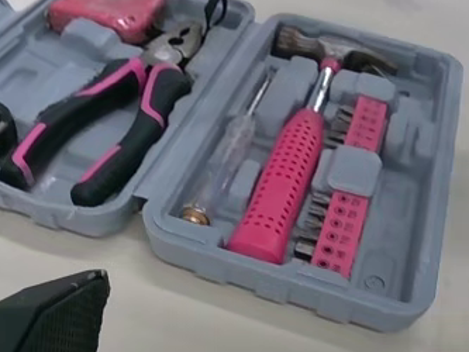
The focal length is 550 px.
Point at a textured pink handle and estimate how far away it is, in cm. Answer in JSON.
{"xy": [261, 237], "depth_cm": 22.0}
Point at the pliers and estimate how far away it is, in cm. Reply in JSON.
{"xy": [155, 75], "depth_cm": 28.4}
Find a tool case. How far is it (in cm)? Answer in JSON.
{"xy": [26, 65], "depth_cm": 29.5}
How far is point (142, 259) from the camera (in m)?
0.232
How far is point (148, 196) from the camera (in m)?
0.232
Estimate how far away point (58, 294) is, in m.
0.080
